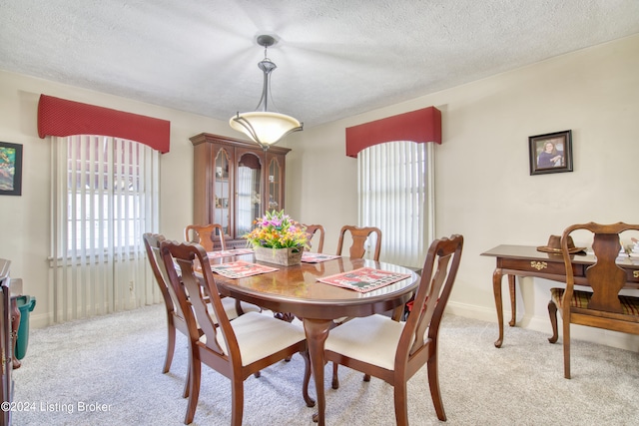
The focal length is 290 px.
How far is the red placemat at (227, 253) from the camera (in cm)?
254.1
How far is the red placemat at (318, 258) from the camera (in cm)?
236.1
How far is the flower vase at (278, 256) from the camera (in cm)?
202.1
